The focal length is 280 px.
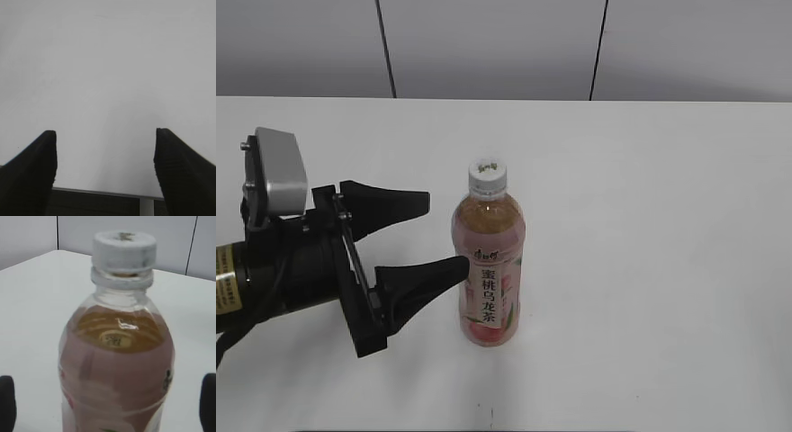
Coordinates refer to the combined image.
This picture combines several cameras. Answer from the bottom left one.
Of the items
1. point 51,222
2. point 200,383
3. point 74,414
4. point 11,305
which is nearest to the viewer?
point 74,414

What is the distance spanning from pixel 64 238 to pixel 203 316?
0.47 metres

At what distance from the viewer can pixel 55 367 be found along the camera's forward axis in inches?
14.37

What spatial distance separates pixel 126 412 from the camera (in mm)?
136

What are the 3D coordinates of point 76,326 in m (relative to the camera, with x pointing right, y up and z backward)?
(-0.016, -0.001, -0.138)

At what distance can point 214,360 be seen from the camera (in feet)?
1.31

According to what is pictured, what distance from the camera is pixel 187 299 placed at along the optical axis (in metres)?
0.56

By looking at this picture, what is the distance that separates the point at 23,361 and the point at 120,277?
0.28 metres

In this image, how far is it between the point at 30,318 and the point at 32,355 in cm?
10.3

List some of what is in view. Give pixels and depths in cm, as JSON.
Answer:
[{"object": "bottle", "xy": [116, 372], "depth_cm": 12.7}]

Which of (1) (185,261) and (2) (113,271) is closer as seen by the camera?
(2) (113,271)

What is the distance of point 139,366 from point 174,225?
23.03 inches

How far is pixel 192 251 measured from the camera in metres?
0.65

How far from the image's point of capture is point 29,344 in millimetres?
404

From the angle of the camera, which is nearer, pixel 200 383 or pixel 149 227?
pixel 200 383

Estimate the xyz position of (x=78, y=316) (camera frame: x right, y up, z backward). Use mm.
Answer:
(-15, 4, -140)

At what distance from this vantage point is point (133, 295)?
0.423 feet

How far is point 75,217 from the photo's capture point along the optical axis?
74.3 centimetres
